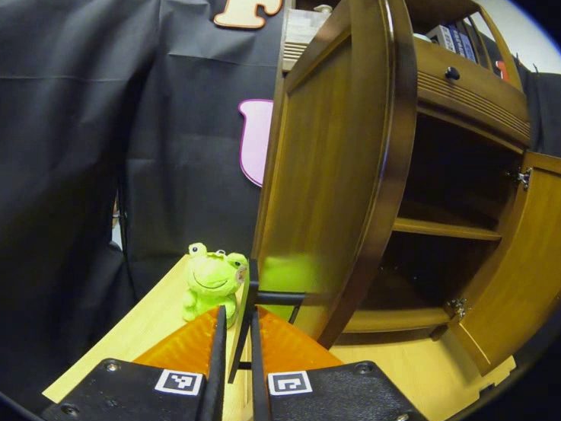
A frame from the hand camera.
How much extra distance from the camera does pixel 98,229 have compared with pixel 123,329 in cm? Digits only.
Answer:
13.6
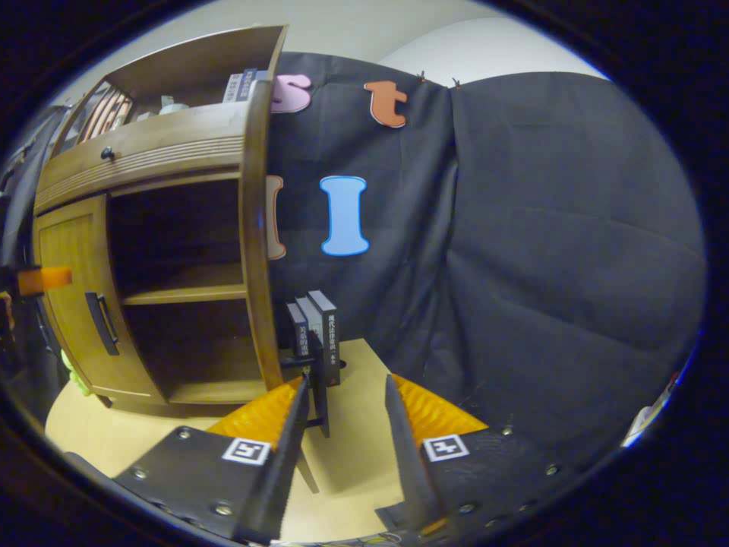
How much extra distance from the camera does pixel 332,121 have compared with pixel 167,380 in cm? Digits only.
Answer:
33.1
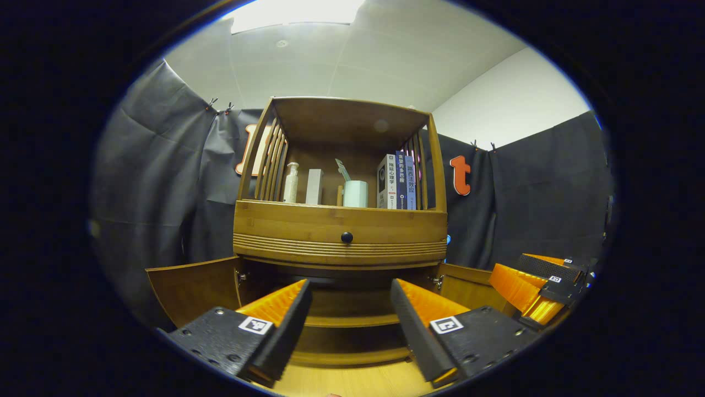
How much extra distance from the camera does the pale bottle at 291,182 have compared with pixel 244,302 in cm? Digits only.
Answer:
29.5
